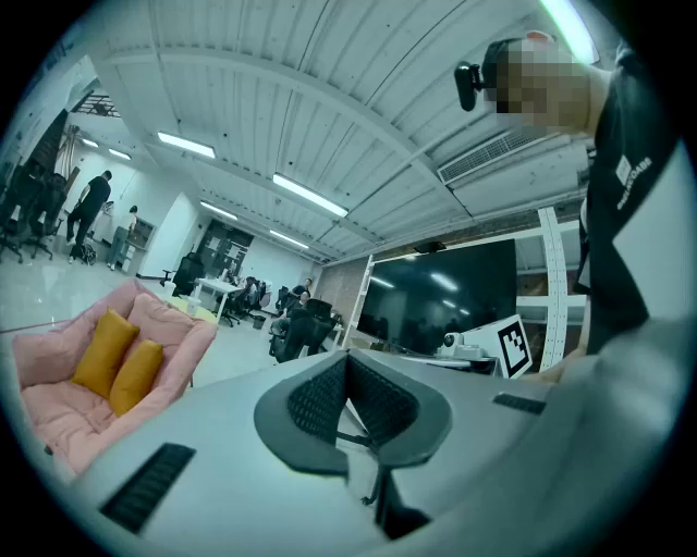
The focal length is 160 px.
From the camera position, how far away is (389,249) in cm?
336.3

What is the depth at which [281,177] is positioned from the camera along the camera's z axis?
1942 mm

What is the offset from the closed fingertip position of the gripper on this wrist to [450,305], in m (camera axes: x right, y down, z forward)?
(0.696, 0.157, 0.889)

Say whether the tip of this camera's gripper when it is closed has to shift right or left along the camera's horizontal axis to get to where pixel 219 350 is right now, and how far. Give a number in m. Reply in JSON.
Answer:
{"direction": "left", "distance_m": 1.776}

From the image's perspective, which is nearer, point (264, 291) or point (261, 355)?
point (261, 355)

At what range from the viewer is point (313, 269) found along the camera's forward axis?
4.832 m

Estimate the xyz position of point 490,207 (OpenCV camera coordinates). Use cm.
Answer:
(177.0, -82.6, 155.6)

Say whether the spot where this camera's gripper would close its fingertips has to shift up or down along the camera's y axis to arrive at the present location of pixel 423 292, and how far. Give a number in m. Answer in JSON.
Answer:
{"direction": "down", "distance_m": 0.088}

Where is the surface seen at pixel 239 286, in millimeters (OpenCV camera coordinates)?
(-2598, 303, 3569)

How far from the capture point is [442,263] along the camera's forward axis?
1173 mm

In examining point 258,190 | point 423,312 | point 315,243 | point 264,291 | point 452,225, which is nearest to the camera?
point 423,312

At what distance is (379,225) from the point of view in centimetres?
320.3

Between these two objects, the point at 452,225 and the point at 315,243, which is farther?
the point at 315,243

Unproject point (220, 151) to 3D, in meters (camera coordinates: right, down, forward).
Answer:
(-2.198, -2.146, 2.045)

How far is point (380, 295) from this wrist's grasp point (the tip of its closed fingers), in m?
1.500

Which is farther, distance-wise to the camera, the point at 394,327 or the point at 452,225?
the point at 452,225

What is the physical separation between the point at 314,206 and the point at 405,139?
6.537 ft

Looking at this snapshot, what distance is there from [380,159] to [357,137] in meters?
0.386

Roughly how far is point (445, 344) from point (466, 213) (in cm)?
238.7

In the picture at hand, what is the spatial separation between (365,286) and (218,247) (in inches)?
177.57

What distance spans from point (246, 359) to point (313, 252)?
342.1 cm

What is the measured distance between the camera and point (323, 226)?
398.1 cm

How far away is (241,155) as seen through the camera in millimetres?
2104

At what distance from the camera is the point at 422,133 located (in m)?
1.253

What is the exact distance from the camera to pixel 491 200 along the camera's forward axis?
4.811 ft

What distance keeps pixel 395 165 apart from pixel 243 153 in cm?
240.9

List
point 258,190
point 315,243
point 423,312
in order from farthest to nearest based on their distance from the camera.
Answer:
point 315,243
point 258,190
point 423,312
